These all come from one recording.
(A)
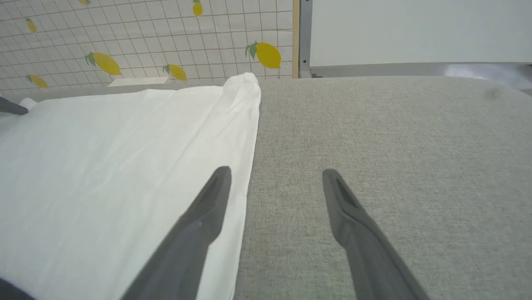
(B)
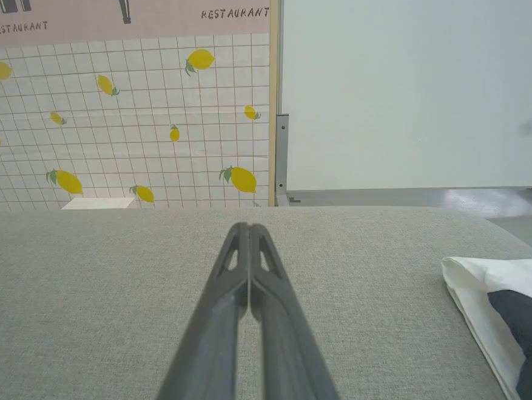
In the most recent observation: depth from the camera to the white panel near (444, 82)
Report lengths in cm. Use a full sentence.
As far as I can tell, the white panel near (444, 82) is 97.3 cm from the camera.
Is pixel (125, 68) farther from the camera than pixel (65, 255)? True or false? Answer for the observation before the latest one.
True
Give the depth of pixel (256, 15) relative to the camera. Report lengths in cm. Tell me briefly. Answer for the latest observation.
The distance from the camera to pixel (256, 15) is 71.7 cm.
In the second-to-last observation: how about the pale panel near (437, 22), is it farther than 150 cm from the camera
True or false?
False
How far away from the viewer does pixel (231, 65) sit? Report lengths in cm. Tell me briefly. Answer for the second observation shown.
From the lens, pixel (231, 65) is about 76.4 cm away.
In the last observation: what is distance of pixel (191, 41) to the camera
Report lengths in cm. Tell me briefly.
The picture puts pixel (191, 41) at a depth of 73.6 cm.
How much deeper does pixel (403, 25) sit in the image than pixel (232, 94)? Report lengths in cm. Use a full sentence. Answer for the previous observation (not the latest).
Along the optical axis, pixel (403, 25) is offset behind pixel (232, 94) by 52.9 cm.
